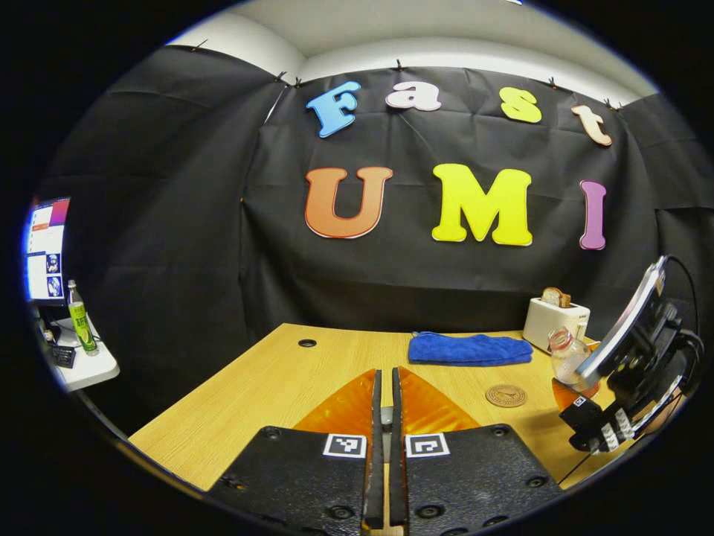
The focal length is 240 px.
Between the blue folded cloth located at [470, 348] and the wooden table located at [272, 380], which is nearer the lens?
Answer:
wooden table
